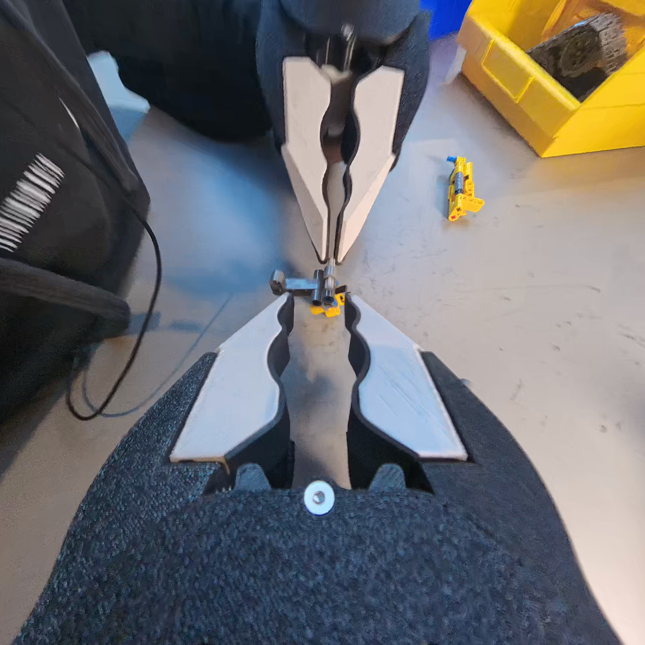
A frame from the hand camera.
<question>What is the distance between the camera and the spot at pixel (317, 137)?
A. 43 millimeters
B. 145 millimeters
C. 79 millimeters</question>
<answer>B</answer>
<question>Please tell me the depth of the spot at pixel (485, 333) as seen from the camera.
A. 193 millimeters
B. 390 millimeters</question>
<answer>A</answer>
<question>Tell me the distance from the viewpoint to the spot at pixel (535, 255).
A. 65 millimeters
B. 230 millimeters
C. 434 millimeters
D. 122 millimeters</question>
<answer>B</answer>
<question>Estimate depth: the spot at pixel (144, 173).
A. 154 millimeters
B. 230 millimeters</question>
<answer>B</answer>
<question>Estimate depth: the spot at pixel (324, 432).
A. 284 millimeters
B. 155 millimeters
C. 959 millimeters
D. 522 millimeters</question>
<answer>B</answer>
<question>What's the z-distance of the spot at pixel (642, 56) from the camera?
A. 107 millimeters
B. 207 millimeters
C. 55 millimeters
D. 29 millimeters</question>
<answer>B</answer>
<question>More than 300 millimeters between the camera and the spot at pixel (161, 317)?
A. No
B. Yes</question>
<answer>A</answer>
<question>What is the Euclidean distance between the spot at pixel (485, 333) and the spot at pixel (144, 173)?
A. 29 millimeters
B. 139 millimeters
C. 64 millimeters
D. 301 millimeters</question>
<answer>D</answer>
